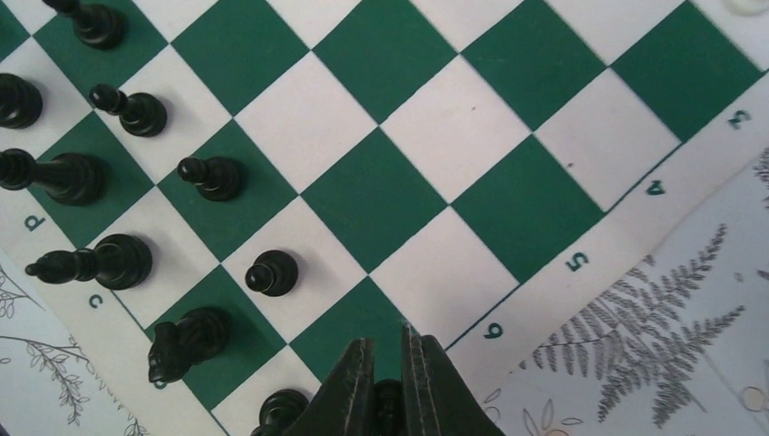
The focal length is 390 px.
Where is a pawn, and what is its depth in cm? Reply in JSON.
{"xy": [272, 272], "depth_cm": 11.9}
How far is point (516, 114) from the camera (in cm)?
13.5
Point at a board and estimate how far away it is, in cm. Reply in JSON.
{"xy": [390, 195], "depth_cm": 13.6}
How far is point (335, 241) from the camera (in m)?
0.136
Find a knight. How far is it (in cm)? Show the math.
Pixel: (186, 343)
Edges: (176, 322), (196, 365)
Apparent span = √((196 - 176)² + (365 - 322)²) = 47 px
Real span ≈ 1.5 cm
Depth = focal length × real span / apparent span = 390 × 1.5 / 47 = 12.4 cm
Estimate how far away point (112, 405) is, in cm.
13.8
